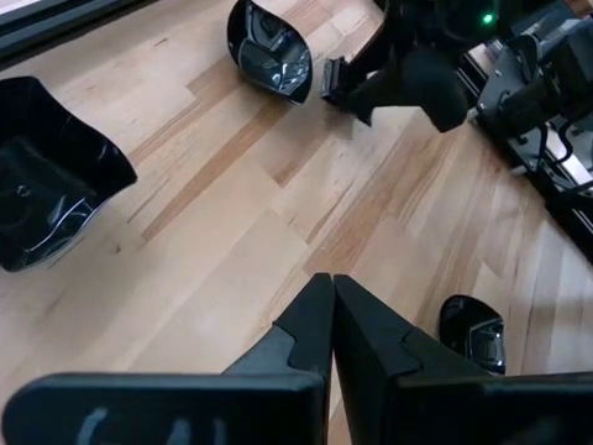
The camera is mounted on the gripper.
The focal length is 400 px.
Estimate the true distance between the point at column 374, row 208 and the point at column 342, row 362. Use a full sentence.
As the crow flies, the point at column 374, row 208 to the point at column 342, row 362 is 308 mm.

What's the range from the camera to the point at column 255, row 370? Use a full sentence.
Measured from the camera, the point at column 255, row 370 is 57 mm away.

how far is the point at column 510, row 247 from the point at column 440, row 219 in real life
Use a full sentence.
The 3D distance between the point at column 440, row 219 and the point at column 510, row 247 comes to 126 mm.

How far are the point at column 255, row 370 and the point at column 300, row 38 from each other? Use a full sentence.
The distance of the point at column 255, row 370 from the point at column 300, row 38 is about 369 mm.

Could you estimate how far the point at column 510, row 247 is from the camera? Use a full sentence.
Relative to the camera, the point at column 510, row 247 sits at a depth of 489 mm.

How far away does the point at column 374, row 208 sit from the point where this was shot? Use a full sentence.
The z-distance from the camera to the point at column 374, row 208 is 387 mm.

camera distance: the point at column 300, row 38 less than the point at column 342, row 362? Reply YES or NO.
NO

